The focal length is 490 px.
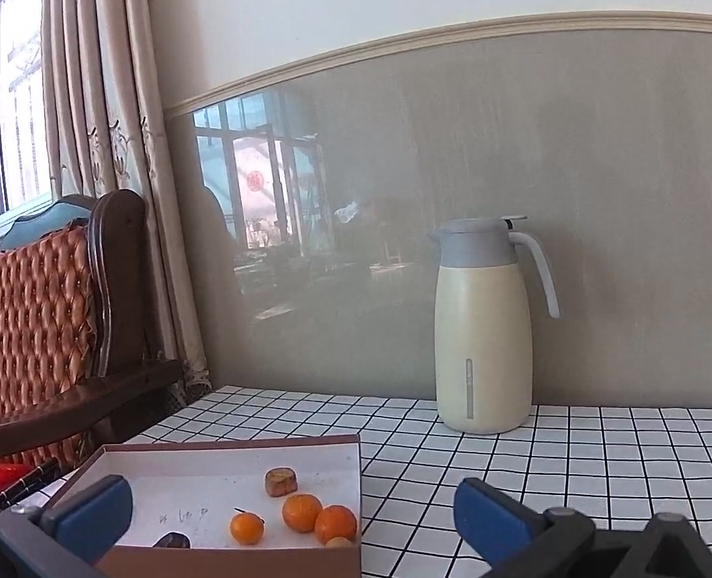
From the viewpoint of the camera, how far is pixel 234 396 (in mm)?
834

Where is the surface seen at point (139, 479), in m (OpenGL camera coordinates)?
(-0.264, -0.230, -0.538)

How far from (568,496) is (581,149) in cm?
45.1

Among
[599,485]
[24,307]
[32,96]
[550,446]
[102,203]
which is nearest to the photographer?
[599,485]

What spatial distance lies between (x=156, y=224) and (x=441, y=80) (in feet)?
1.845

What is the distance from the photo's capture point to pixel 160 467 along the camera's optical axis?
54.3 centimetres

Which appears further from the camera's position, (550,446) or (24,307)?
(24,307)

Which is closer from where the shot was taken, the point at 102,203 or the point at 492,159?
the point at 492,159

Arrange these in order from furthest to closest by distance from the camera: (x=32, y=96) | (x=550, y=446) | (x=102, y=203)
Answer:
(x=32, y=96) → (x=102, y=203) → (x=550, y=446)

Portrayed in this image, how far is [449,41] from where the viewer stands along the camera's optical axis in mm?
674

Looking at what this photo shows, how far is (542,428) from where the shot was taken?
597 millimetres

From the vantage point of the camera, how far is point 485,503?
0.110 m

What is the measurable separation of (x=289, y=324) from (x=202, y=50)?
554mm

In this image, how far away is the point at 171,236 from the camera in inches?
34.72

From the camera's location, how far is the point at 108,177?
2.887 feet

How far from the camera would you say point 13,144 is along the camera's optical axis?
1322 mm

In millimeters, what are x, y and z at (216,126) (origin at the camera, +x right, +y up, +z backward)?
(-244, 302, -855)

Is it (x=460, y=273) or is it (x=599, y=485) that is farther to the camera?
(x=460, y=273)

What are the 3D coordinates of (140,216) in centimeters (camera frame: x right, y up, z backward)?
(-39.4, 14.5, -86.7)

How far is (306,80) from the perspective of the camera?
2.540ft

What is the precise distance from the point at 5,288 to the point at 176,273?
0.450m

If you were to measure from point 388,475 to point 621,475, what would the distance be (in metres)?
0.266

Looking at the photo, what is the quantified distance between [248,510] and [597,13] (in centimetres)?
78.9
